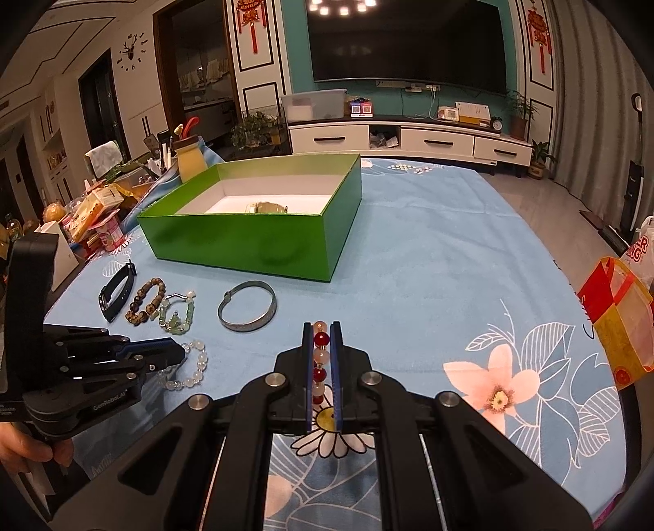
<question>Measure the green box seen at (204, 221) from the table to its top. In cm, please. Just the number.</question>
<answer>7.3</answer>
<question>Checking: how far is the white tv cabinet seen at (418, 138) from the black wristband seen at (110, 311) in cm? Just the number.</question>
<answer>196.3</answer>
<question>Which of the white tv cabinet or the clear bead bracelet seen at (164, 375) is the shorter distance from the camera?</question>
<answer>clear bead bracelet</answer>
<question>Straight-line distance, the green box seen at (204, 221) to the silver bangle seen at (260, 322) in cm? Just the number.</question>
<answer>12.2</answer>
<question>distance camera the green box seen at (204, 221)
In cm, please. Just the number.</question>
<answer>24.0</answer>
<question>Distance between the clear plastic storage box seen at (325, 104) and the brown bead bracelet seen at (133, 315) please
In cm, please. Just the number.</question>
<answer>185.2</answer>
